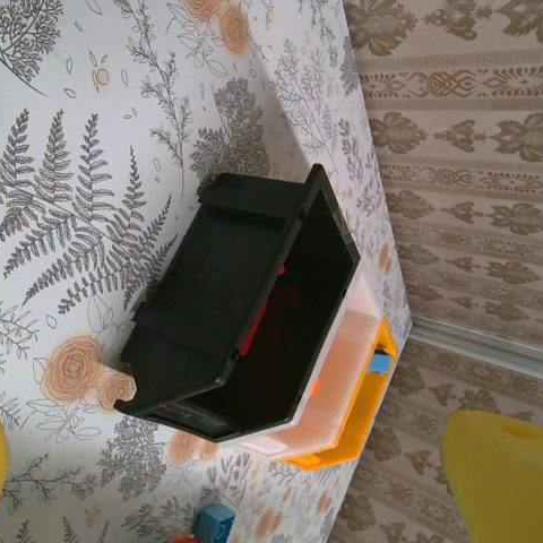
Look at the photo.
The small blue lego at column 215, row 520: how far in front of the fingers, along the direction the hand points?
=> About 18.7cm along the axis.
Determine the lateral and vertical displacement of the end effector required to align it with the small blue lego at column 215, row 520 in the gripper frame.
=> Move the gripper 0.2cm to the left and 30.1cm down.
